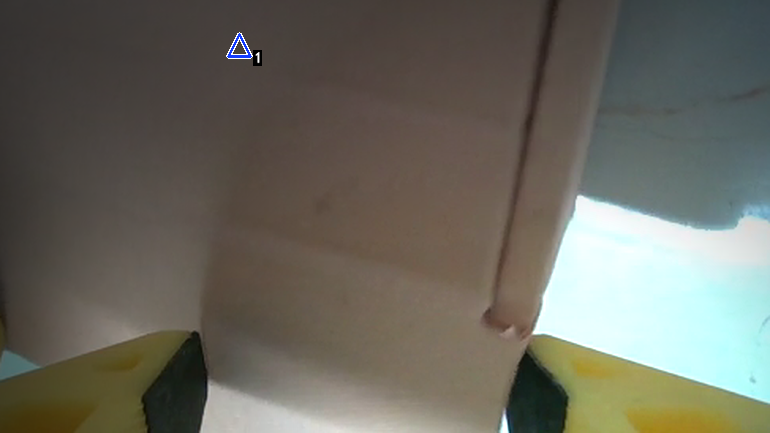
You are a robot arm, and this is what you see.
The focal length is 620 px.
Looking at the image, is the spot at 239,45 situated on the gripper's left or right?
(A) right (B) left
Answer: B
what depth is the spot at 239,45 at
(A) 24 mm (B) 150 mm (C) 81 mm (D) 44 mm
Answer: C
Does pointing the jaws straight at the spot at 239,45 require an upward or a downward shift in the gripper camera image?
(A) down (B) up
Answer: B
